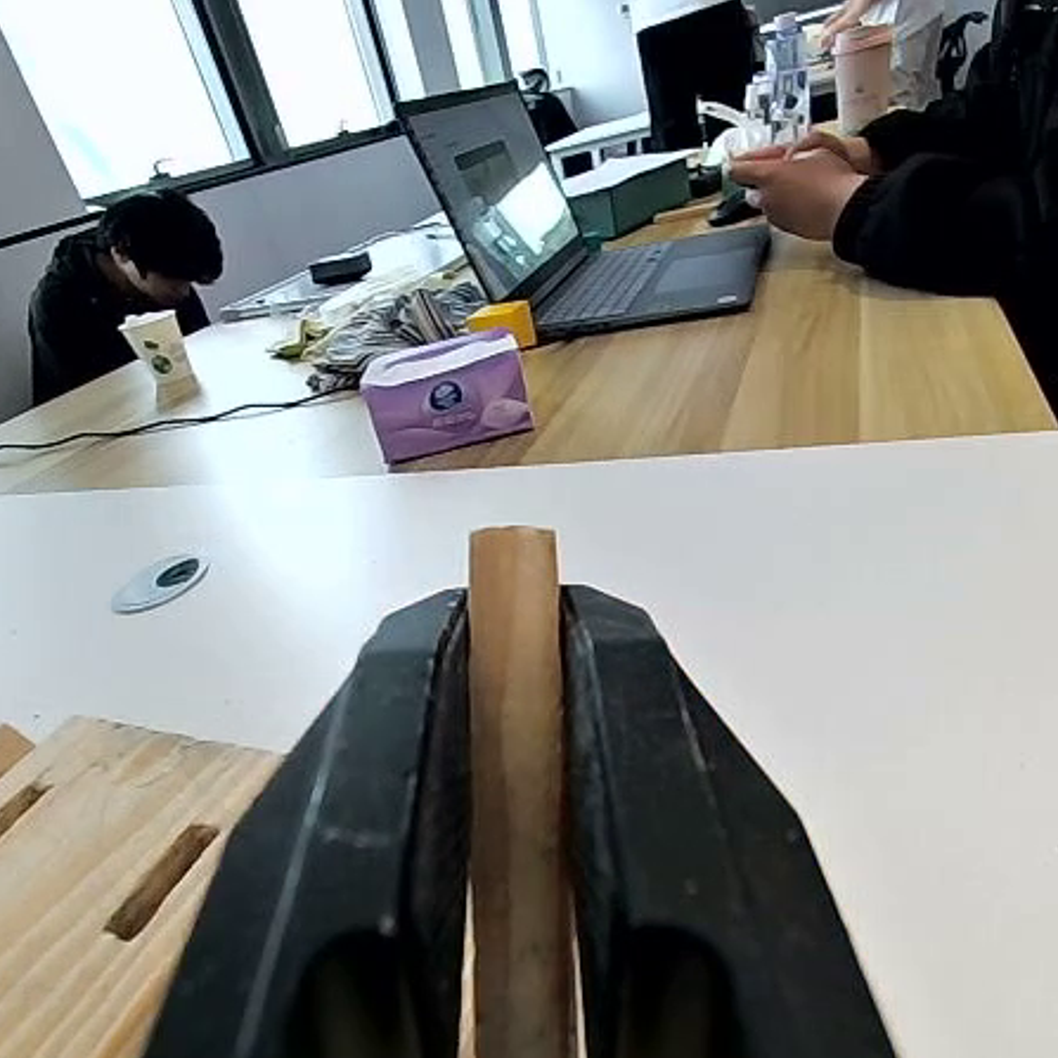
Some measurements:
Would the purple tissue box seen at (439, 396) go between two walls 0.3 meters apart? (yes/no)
Yes.
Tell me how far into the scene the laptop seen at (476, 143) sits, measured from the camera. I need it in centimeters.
I'd estimate 81.5 centimeters.
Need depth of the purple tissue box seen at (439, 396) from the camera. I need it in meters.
It's 0.540 meters away.
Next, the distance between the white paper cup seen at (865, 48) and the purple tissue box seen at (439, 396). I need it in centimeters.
roughly 100.3 centimeters
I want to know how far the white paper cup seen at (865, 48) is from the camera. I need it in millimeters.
Looks like 1052 millimeters.
